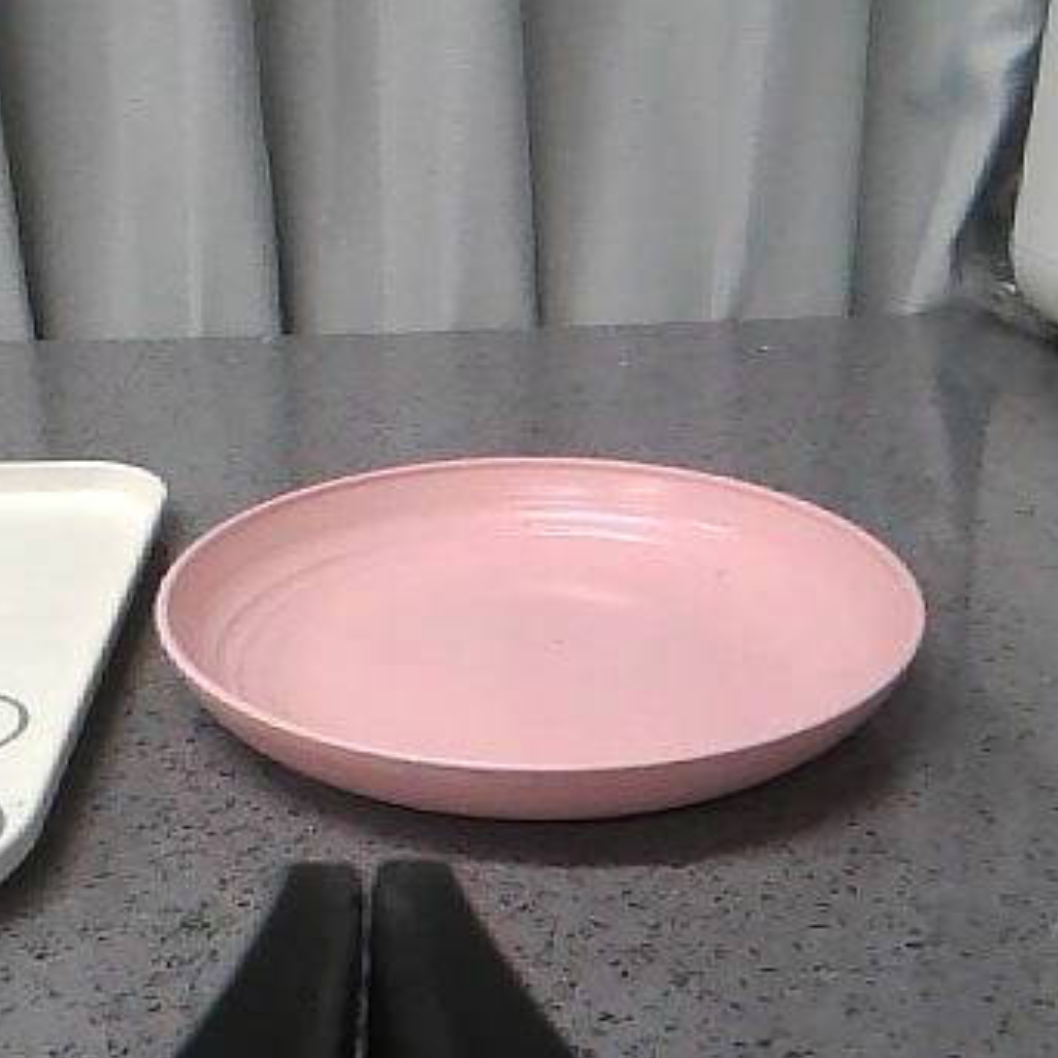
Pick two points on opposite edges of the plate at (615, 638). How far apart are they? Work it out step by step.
True size ~ 18.6 cm
Edges: (162, 638), (920, 638)
Size in pixels = 920 - 162 = 758 px
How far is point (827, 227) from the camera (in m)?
0.760
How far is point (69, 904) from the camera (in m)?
0.330
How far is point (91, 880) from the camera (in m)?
0.338
